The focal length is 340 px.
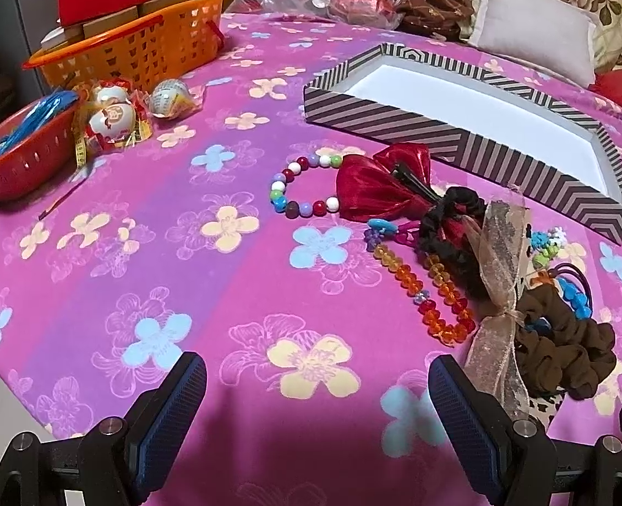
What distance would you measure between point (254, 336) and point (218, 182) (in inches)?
5.39

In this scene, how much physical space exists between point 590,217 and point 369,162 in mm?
199

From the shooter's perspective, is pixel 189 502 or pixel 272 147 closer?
pixel 189 502

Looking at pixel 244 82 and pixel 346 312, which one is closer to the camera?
pixel 346 312

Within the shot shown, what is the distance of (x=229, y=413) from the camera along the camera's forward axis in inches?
5.54

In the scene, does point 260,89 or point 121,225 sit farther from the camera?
point 260,89

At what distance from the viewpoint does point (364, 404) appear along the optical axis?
144 millimetres

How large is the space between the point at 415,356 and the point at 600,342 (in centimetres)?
10.4

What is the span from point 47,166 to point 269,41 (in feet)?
1.477

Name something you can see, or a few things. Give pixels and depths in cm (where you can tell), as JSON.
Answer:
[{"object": "pink flowered cloth", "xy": [113, 267], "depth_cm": 20.0}, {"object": "striped box", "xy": [498, 146], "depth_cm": 22.8}, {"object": "orange bead string", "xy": [432, 289]}, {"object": "red bow", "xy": [385, 182], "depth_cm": 21.6}, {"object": "round bead bracelet", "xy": [303, 184]}, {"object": "red bowl", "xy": [19, 157]}]

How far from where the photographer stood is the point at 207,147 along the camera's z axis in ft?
0.954

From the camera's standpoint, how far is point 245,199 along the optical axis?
0.786 ft

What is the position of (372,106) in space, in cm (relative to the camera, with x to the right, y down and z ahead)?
(5.2, -12.4, 26.6)

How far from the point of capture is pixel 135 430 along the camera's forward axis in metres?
0.068

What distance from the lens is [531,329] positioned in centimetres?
14.6

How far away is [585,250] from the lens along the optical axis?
20.6 centimetres

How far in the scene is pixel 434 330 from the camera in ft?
0.540

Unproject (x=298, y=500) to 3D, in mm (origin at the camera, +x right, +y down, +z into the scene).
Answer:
(-6, 103, 114)
